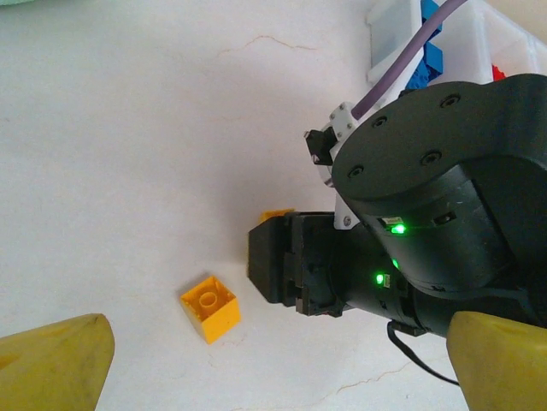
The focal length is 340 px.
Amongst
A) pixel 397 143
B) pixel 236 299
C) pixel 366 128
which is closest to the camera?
pixel 397 143

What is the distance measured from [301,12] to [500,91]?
347mm

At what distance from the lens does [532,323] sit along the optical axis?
4.44 inches

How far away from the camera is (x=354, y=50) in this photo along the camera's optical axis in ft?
1.365

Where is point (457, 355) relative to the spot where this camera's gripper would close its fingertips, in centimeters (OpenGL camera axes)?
(4.7, -0.5, 0.6)

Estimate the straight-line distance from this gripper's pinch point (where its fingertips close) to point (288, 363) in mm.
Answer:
219

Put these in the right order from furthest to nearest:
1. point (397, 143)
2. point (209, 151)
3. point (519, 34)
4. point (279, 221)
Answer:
1. point (519, 34)
2. point (209, 151)
3. point (279, 221)
4. point (397, 143)

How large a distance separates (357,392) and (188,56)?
13.75 inches

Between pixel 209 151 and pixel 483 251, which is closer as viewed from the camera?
pixel 483 251

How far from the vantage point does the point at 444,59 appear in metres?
0.450

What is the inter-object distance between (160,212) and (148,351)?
0.103m

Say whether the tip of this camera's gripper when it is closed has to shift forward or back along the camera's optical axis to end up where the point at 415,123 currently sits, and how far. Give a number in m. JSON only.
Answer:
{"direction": "forward", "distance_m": 0.023}

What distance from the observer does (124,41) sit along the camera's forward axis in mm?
283

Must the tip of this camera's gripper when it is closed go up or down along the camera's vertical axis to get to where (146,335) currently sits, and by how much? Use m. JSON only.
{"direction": "down", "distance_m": 0.060}

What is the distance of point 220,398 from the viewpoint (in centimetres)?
25.6

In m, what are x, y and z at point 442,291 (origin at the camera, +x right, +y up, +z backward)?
(0.062, -0.032, -0.122)

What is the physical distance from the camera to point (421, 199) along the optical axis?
0.317ft

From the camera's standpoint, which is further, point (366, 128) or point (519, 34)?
point (519, 34)

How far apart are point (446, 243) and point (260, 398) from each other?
0.229 meters

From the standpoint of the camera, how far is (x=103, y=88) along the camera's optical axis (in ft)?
0.875

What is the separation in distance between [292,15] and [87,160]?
0.276 m

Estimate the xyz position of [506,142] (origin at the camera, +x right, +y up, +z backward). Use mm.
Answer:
(60, 16, -86)

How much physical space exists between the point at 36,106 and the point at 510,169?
0.945 feet

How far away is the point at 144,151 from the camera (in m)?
0.271

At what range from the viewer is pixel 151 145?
275 millimetres

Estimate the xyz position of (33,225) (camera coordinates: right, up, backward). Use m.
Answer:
(-0.163, -0.014, -0.226)

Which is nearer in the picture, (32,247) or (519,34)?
(32,247)
